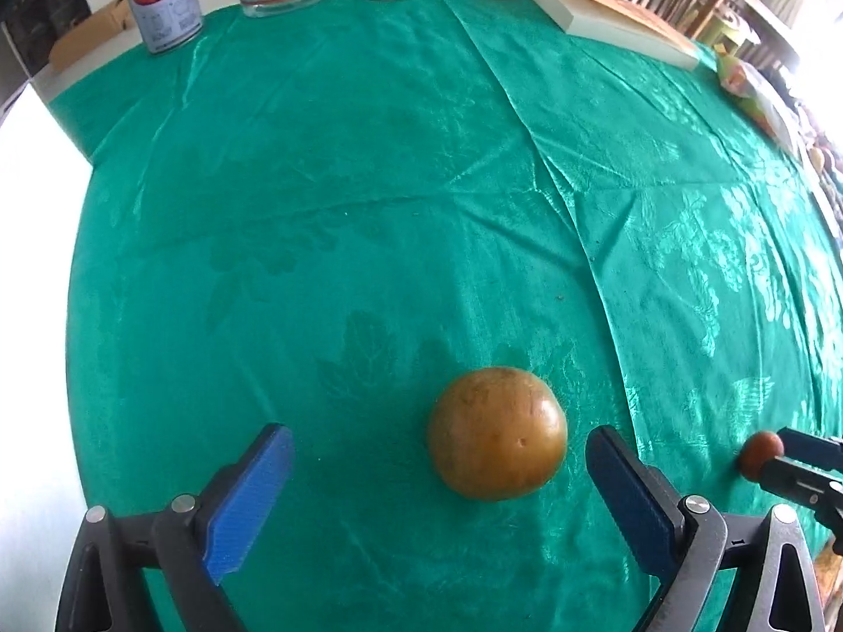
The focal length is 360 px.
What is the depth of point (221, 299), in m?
0.139
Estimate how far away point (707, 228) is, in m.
0.194
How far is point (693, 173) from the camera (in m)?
0.208
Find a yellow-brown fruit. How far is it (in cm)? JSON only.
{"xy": [497, 433], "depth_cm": 10.0}
